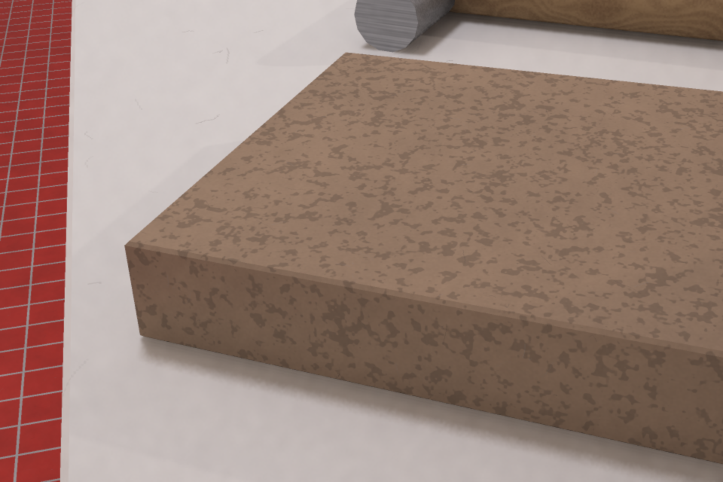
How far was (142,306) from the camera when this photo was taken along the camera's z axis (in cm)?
22.9

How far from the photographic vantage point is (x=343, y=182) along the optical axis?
0.243m

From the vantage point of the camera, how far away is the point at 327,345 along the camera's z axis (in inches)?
8.42

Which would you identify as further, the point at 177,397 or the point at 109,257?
the point at 109,257

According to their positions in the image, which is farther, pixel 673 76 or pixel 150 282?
pixel 673 76

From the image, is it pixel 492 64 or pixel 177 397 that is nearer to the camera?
pixel 177 397

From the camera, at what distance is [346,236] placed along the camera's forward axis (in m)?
0.220

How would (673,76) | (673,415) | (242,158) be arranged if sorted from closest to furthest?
(673,415)
(242,158)
(673,76)

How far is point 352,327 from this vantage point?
0.686 ft

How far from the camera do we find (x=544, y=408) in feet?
0.658

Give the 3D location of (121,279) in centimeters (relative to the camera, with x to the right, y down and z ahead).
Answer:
(-6.1, 1.0, 25.7)

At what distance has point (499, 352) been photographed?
7.80 inches

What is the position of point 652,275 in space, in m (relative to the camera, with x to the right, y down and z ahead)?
(0.059, 0.007, 0.203)

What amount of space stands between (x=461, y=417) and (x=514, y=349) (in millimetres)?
21

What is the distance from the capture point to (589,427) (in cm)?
19.9

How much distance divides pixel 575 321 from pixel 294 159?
9.4cm

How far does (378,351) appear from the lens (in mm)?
209

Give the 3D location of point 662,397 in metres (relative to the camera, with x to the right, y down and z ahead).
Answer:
(0.056, 0.029, 0.189)

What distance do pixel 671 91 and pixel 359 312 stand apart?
0.131 m

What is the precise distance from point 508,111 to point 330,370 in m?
0.099

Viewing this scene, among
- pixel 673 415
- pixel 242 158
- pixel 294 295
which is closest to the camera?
pixel 673 415

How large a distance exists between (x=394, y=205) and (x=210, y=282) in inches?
1.80

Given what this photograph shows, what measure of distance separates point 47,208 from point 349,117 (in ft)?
4.819
